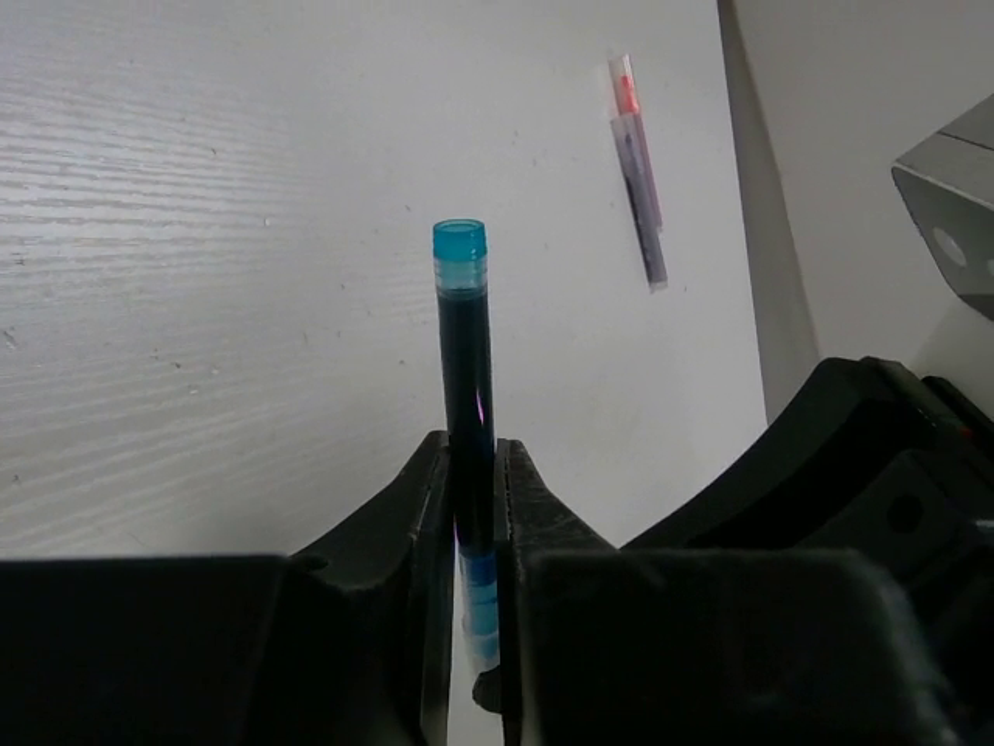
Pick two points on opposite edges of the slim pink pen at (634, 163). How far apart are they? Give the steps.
Real size ~ 15.2 cm
Endpoints: (614, 60), (659, 286)
Size in the image = sqrt((659 - 614)**2 + (286 - 60)**2) = 230 px
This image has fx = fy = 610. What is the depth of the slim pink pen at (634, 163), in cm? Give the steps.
Distance from the camera = focal length * real size / size in the image = 610 * 15.2 / 230 = 40.3 cm
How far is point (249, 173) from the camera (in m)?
0.197
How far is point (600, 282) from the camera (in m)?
0.373
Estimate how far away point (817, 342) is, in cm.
66.8
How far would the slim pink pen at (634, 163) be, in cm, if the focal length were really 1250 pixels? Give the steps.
Distance from the camera = focal length * real size / size in the image = 1250 * 15.2 / 230 = 82.6 cm
